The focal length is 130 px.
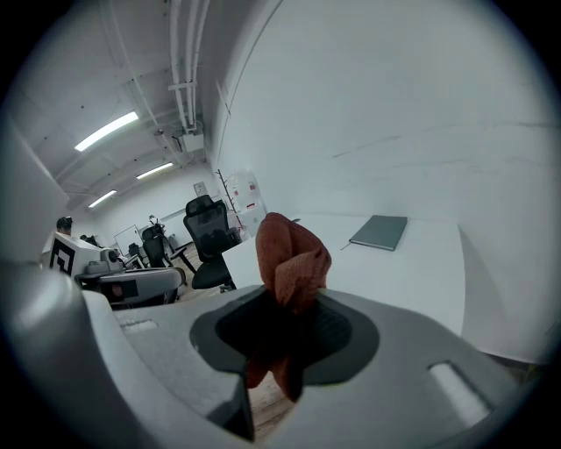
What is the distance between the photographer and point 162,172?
12.117ft

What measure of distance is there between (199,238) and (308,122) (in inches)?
59.78

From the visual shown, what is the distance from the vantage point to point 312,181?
0.802m

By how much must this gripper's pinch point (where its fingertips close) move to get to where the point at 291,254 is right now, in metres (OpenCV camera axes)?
(0.016, -0.026, 0.001)

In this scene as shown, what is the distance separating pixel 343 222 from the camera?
0.615m

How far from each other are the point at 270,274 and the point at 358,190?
2.075 ft

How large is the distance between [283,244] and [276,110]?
1.041 meters

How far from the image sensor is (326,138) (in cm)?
58.8

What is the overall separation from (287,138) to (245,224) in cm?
107.5

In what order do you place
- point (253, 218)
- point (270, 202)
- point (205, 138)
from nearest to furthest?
point (270, 202), point (253, 218), point (205, 138)

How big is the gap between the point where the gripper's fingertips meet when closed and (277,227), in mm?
49

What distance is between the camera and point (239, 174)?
1.532 m

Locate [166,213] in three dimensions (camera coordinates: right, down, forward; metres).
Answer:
(-4.177, -0.295, 3.946)

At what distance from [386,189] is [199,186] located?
5.547m

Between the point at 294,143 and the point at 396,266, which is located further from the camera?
the point at 294,143

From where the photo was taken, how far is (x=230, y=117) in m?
1.466

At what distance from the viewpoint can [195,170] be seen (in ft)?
14.358

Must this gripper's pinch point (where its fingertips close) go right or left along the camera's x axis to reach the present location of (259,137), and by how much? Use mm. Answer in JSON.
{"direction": "left", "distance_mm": 194}

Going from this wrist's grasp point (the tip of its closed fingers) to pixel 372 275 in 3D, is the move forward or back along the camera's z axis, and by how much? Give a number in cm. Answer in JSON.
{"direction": "forward", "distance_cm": 17.6}

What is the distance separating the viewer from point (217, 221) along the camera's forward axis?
4.670ft

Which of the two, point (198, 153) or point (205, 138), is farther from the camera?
point (198, 153)

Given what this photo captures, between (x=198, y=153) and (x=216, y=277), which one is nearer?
(x=216, y=277)

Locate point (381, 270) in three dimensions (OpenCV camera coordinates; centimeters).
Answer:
(25.9, 12.6, 28.1)

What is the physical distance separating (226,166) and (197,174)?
9.520 feet

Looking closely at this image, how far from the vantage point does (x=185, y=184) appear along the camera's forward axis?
4.243 m

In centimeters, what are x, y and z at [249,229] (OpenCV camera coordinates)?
(-38.3, 9.4, 159.2)

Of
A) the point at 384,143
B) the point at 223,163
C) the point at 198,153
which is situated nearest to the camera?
the point at 384,143
